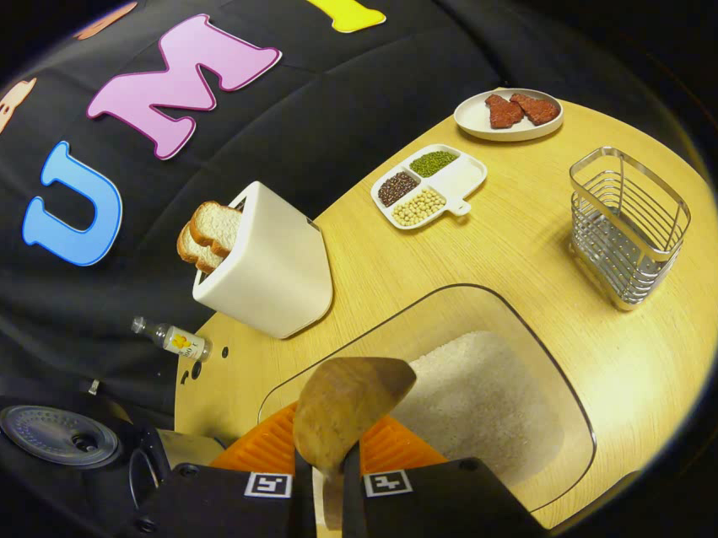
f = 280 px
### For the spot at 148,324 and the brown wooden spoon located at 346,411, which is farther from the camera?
The spot at 148,324 is further.

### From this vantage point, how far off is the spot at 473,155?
Approximately 36.3 centimetres.

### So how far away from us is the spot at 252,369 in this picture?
39.6 centimetres, roughly.

